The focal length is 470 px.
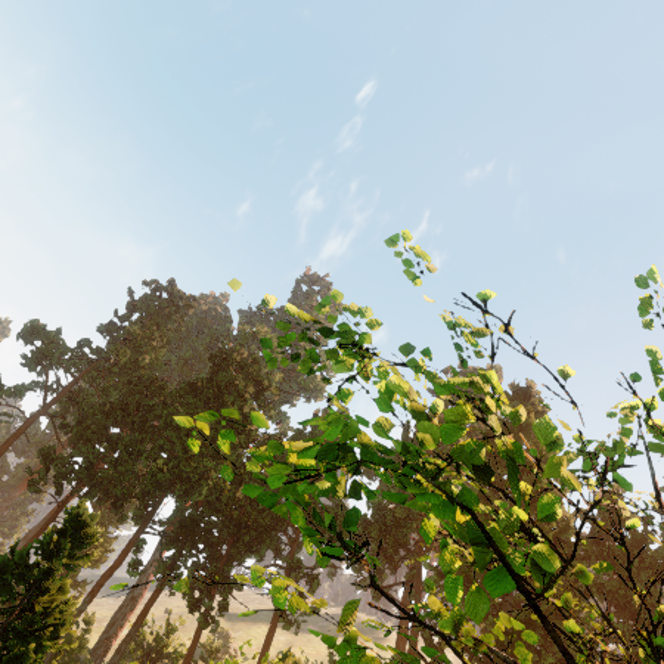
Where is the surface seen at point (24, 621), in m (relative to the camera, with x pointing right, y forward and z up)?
(-10.30, 16.00, -9.64)

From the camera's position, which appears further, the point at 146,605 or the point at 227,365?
the point at 227,365

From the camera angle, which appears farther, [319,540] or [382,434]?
[319,540]

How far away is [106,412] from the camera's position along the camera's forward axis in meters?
40.6

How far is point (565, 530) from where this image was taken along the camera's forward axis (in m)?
34.3

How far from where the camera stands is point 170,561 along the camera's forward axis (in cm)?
3786

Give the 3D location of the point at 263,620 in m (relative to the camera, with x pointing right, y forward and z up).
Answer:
(-11.48, 80.34, -47.12)

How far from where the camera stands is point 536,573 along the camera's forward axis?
501 cm

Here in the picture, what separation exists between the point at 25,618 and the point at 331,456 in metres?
16.1

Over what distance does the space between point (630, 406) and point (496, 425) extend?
21.6 ft

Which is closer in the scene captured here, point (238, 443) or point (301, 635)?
point (238, 443)

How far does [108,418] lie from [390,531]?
81.8 ft

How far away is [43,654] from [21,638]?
2.92 ft

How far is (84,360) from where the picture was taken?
1892 inches

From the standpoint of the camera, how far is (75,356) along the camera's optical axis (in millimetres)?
48179

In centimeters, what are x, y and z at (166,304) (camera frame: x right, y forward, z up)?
(-1828, 5090, 302)

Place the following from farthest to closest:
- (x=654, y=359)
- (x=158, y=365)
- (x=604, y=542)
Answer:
(x=158, y=365)
(x=604, y=542)
(x=654, y=359)

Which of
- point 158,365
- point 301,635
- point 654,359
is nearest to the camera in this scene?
point 654,359

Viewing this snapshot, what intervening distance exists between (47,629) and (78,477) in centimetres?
2432

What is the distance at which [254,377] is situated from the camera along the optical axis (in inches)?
1792

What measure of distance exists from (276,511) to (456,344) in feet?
9.33

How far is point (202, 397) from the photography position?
134ft

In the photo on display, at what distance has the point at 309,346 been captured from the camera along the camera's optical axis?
73587 mm
